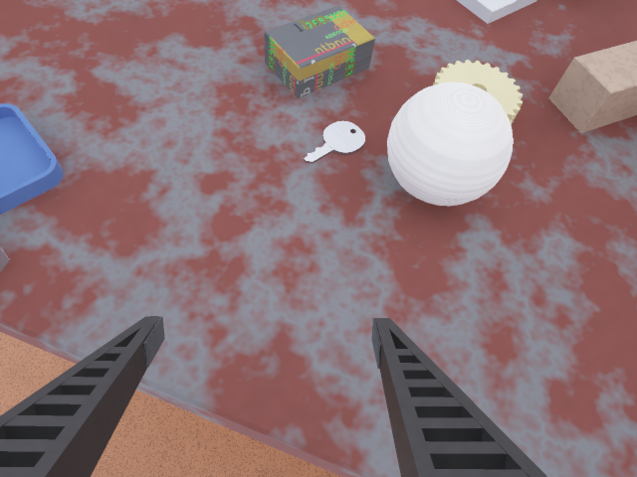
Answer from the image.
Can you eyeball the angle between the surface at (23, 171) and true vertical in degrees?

around 90 degrees

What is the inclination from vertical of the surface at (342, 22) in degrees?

around 90 degrees

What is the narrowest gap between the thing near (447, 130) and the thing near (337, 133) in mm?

around 24 mm

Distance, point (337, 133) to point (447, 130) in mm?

around 89 mm

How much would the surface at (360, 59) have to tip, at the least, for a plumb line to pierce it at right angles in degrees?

around 90 degrees

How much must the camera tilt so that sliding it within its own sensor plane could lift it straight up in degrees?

around 58 degrees

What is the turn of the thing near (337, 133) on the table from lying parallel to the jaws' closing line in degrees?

around 40 degrees

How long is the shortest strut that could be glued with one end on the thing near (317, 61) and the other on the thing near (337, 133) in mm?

around 32 mm

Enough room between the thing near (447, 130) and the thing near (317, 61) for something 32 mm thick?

yes

